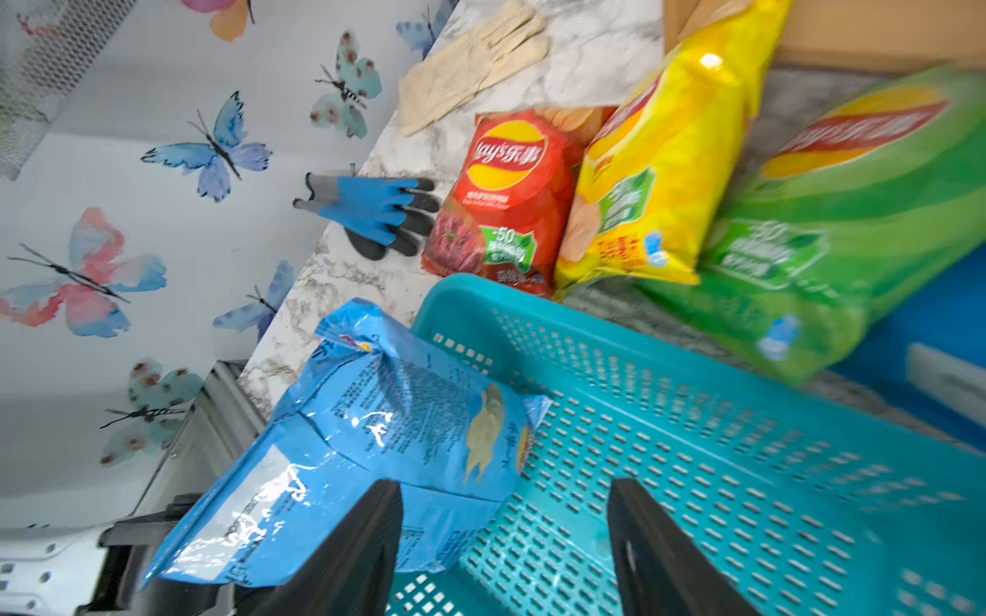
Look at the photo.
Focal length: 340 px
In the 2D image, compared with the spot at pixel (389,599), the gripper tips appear higher.
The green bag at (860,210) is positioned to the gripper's right.
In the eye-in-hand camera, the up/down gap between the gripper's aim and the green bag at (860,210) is 0.052 m up.
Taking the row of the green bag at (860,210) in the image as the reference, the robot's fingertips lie below it.
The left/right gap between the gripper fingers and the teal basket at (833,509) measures 0.212 m right.
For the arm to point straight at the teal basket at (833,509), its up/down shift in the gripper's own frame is 0.117 m down.
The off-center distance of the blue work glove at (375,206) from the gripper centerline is 0.168 m left.
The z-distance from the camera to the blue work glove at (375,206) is 0.470 m.
